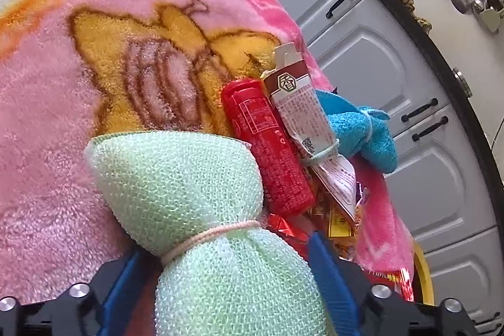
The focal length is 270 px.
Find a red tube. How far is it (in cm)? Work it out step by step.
Pixel: (257, 125)
Edge pixels: (237, 80), (296, 214)
Span in pixels = √((296 - 237)² + (214 - 80)²) = 146 px
True span ≈ 9.0 cm
Distance from the camera = focal length · true span / span in pixels = 270 · 9.0 / 146 = 16.6 cm
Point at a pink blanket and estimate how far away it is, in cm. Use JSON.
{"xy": [19, 46], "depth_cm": 10.9}
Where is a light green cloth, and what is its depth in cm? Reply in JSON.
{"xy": [245, 333], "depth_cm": 7.1}
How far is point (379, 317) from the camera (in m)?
0.063
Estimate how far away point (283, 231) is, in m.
0.146
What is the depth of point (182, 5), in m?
0.210
